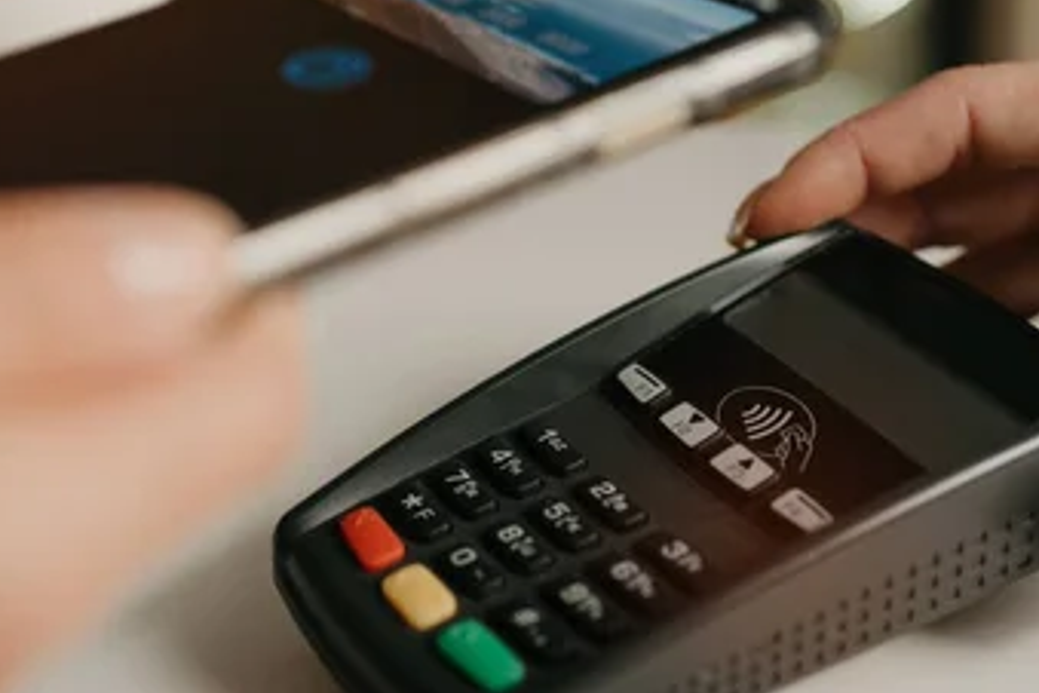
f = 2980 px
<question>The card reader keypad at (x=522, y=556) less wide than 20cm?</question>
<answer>yes</answer>
